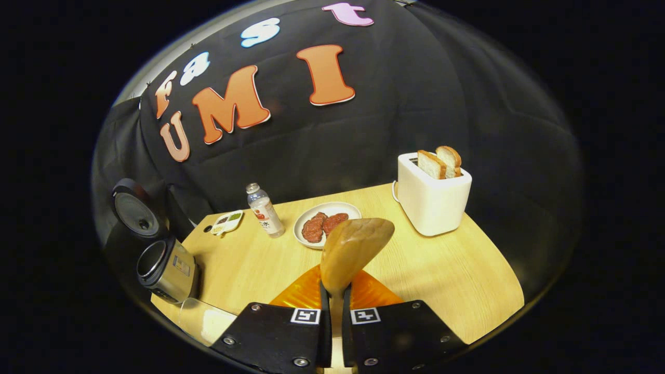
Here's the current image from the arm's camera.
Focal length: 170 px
(1) Tell me how much more distant pixel (266, 253) is than pixel (461, 203).
Solution: The front-to-back separation from pixel (461, 203) back to pixel (266, 253) is 13.7 cm.
(2) Is pixel (243, 263) nearer the camera than pixel (330, 153), or is it the reverse?
Solution: Of pixel (243, 263) and pixel (330, 153), the shallower in depth is pixel (243, 263).
(3) Would pixel (296, 103) be farther from the viewpoint than pixel (412, 273)? True or false?
Solution: true
